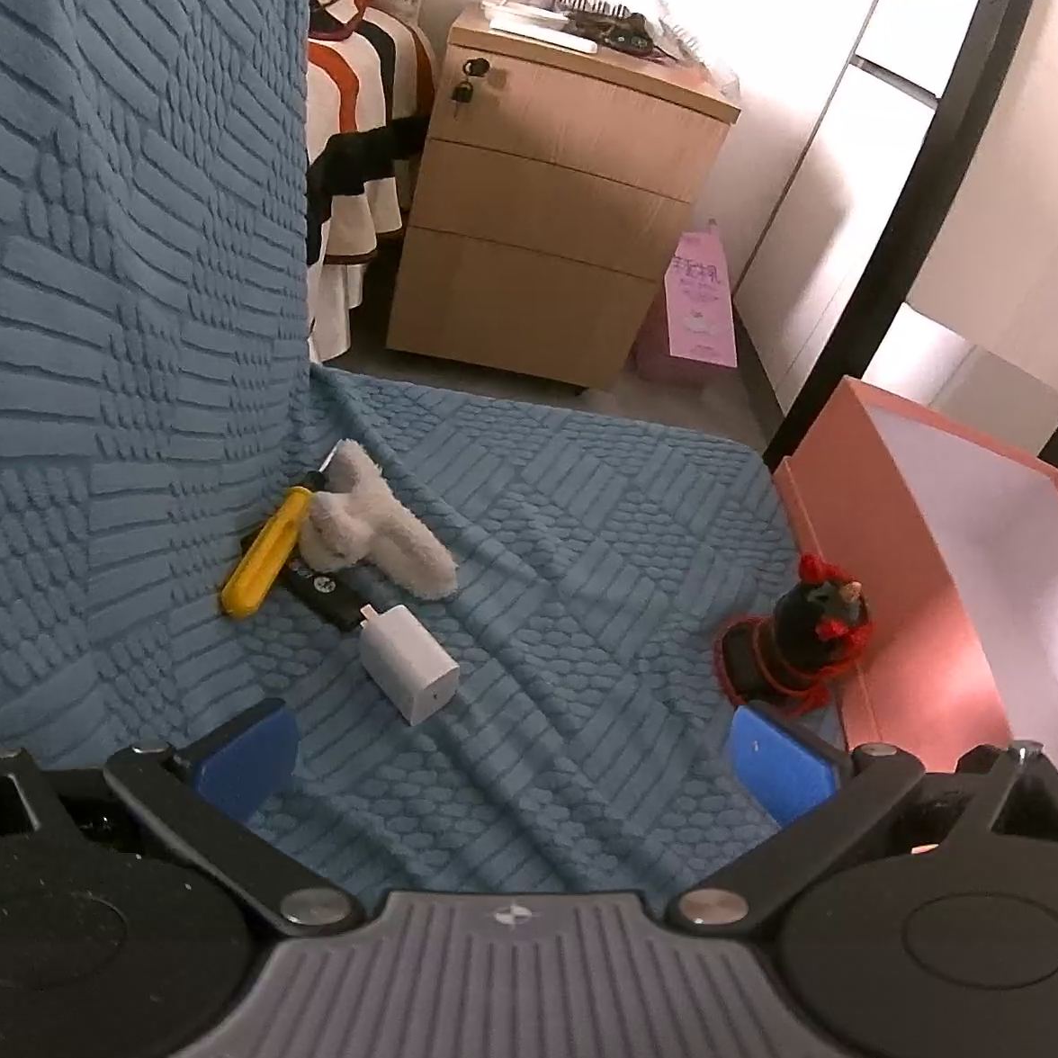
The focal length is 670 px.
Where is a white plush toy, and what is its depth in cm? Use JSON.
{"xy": [354, 523], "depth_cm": 35.0}
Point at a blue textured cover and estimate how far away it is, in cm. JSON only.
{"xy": [55, 381], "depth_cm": 16.3}
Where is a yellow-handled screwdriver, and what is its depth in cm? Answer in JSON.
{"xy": [274, 542], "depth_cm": 34.1}
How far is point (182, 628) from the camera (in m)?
0.270
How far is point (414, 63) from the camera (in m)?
0.826
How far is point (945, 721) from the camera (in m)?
0.301
